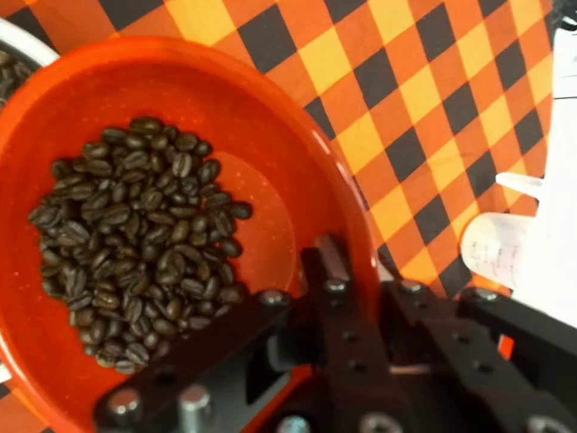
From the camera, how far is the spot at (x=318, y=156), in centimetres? 15.5 centimetres
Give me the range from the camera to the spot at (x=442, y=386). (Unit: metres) 0.095 metres
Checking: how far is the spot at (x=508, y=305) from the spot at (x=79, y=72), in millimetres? 157 millimetres
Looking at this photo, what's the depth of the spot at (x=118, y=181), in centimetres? 20.3 centimetres
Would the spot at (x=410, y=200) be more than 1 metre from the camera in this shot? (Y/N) N
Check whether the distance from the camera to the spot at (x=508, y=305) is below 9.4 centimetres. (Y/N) N
